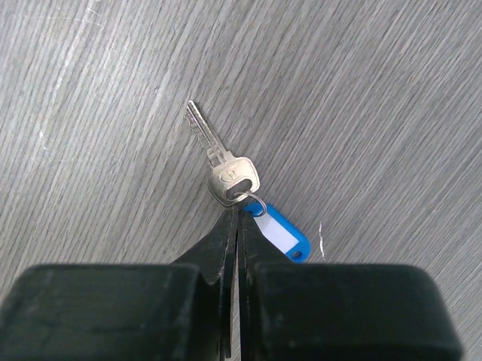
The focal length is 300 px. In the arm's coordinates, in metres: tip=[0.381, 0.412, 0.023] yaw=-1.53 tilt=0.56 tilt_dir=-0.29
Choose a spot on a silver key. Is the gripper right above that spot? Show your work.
Silver key: pixel (231, 169)
Spot straight below the gripper: (235, 213)
Error right in the picture ≈ -0.002 m
Error up in the picture ≈ 0.025 m
Picture right, in the arm's axes = (cos(yaw), sin(yaw)) = (cos(-1.53), sin(-1.53)) = (0.041, -0.999)
Picture up, in the arm's axes = (-sin(yaw), cos(yaw)) = (0.999, 0.041)
Move = error right * picture right + error up * picture up = -0.002 * (0.041, -0.999) + 0.025 * (0.999, 0.041) = (0.025, 0.003) m
Goal = tip + move = (0.381, 0.412) + (0.025, 0.003) = (0.406, 0.415) m
Length of the move = sqrt(0.025^2 + 0.003^2) = 0.025 m
Lined up (within 0.02 m)? 0.025 >= 0.02, so no
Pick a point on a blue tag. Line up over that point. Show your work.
Blue tag: pixel (276, 229)
Spot straight below the gripper: (235, 213)
Error right in the picture ≈ 0.020 m
Error up in the picture ≈ -0.007 m
Picture right, in the arm's axes = (cos(yaw), sin(yaw)) = (cos(-1.53), sin(-1.53)) = (0.041, -0.999)
Picture up, in the arm's axes = (-sin(yaw), cos(yaw)) = (0.999, 0.041)
Move = error right * picture right + error up * picture up = 0.020 * (0.041, -0.999) + (-0.007) * (0.999, 0.041) = (-0.006, -0.020) m
Goal = tip + move = (0.381, 0.412) + (-0.006, -0.020) = (0.375, 0.392) m
Length of the move = sqrt((-0.006)^2 + (-0.020)^2) = 0.021 m
Lined up already (within 0.02 m)? 0.021 >= 0.02, so no
